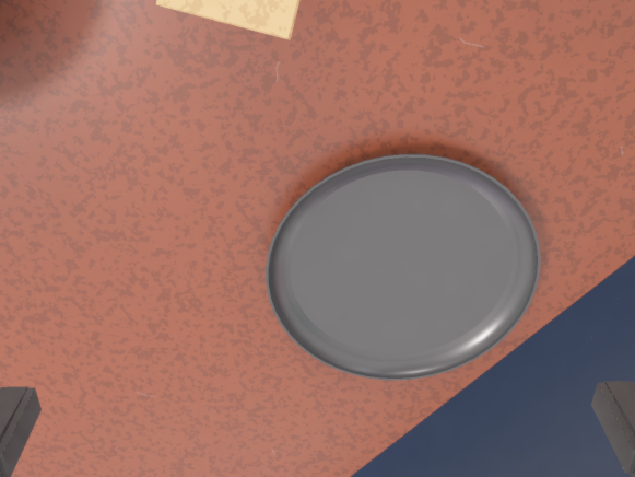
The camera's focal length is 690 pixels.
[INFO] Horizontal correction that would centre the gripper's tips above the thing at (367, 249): 12.6cm
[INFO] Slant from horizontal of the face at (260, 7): 0 degrees
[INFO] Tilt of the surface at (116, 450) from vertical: 90 degrees
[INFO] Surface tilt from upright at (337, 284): 90 degrees
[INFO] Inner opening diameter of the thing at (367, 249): 13.6cm
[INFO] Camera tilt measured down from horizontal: 59 degrees
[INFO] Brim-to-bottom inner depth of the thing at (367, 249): 0.9cm
